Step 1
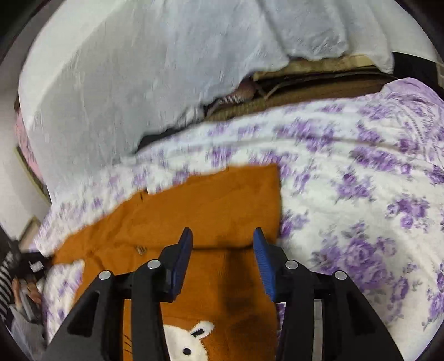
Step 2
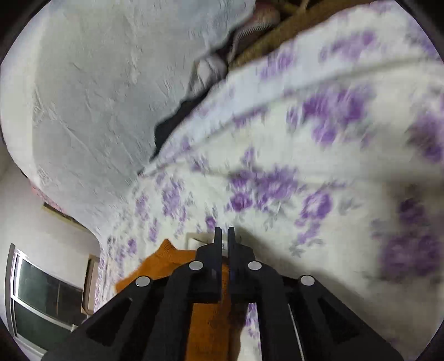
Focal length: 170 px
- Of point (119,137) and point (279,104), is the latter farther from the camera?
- No
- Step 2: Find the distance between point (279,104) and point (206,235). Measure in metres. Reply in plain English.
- Looks like 0.131 m.
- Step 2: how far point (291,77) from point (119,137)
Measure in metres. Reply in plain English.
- The distance is about 0.508 m.
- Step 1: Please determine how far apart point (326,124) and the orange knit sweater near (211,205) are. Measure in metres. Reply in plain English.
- Estimated: 0.206 m.
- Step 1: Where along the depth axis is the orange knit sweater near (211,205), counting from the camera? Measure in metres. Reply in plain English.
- Its depth is about 0.195 m.
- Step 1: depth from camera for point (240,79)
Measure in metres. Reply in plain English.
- Roughly 0.400 m.
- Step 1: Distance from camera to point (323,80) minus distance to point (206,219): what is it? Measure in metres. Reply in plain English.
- Around 0.177 m, I think.
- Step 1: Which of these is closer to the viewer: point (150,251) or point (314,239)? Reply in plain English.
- Point (314,239) sits closer.
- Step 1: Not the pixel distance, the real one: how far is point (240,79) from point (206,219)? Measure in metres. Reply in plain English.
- Just about 0.404 m.
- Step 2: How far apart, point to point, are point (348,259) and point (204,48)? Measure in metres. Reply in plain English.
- Around 0.365 m.
